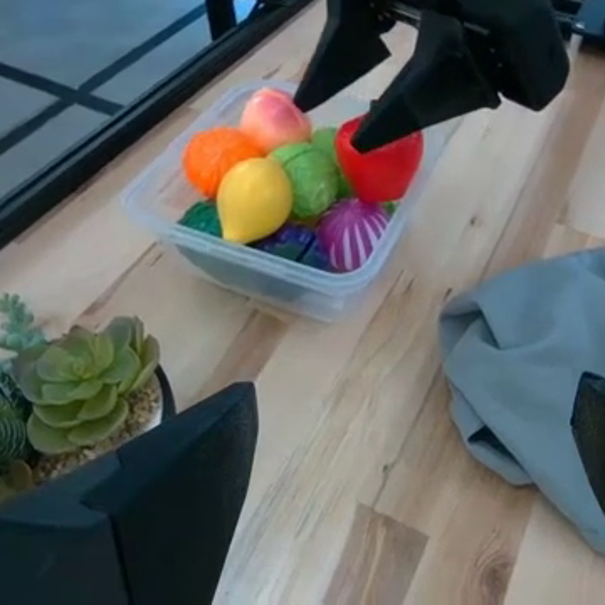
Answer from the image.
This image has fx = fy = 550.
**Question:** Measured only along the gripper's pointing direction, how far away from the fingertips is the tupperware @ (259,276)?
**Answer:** roughly 0.204 m

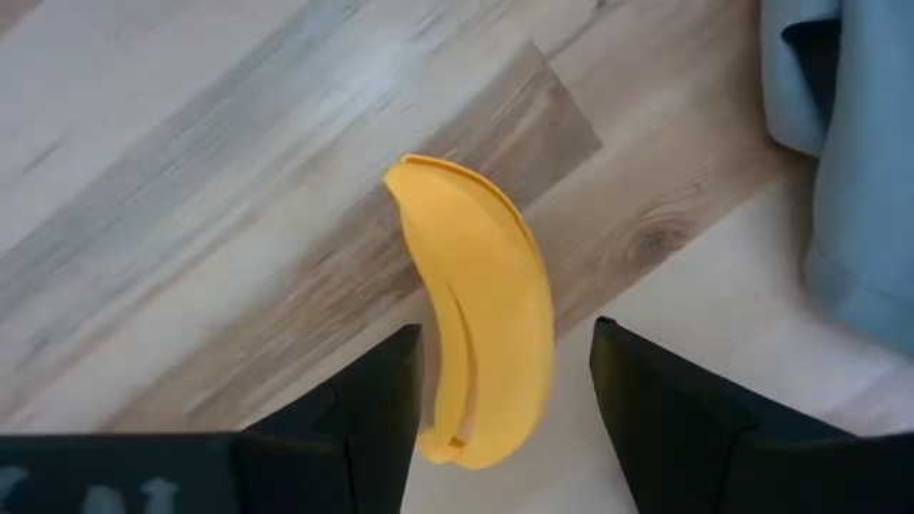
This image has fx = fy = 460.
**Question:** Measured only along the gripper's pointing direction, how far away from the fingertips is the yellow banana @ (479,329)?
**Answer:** roughly 0.014 m

